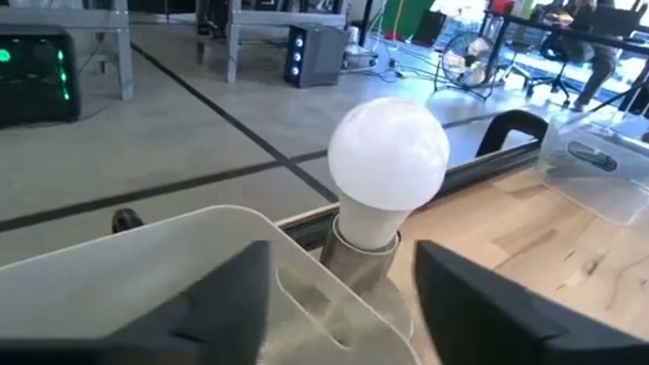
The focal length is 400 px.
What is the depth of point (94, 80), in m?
2.89
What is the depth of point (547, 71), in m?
3.51
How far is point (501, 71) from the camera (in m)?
3.78
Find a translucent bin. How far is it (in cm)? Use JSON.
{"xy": [339, 361], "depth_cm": 19.1}
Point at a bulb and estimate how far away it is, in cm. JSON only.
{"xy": [389, 142], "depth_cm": 18.2}
